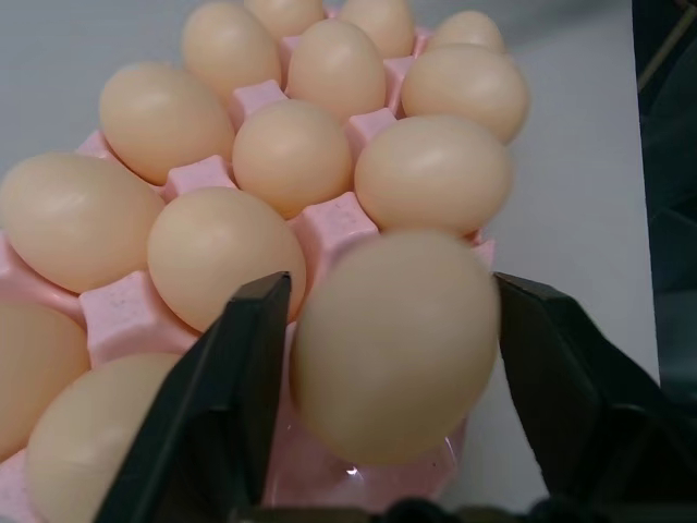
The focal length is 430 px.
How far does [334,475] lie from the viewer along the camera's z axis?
0.092 m

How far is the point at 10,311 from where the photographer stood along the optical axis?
9.8cm

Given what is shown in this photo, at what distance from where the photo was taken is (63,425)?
78 mm

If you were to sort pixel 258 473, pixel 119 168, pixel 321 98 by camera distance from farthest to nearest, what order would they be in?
pixel 321 98
pixel 119 168
pixel 258 473

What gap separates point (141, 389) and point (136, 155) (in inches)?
3.08

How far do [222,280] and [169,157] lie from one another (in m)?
0.057

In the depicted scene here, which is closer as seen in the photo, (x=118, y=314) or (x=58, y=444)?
(x=58, y=444)

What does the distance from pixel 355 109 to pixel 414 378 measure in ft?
0.355

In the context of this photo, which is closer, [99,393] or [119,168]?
[99,393]

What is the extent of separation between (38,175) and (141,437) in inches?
3.27

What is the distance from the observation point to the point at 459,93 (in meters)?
0.140

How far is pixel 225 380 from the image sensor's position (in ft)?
0.206

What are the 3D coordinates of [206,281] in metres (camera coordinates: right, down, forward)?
(-0.032, 0.004, 0.096)

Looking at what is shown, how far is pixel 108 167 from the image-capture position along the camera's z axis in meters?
0.118

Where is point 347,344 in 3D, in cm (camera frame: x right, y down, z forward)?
(0.0, 1.4, 7.7)

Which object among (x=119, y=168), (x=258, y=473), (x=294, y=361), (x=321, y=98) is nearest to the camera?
(x=258, y=473)

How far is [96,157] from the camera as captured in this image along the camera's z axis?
4.70 inches

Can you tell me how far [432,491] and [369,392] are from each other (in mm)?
33

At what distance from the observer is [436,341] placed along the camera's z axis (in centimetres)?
7.4

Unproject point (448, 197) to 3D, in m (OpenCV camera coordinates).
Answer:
(0.026, -0.018, 0.114)

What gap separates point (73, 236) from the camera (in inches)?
4.13

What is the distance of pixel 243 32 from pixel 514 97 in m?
0.101

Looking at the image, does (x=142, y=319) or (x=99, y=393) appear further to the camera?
(x=142, y=319)
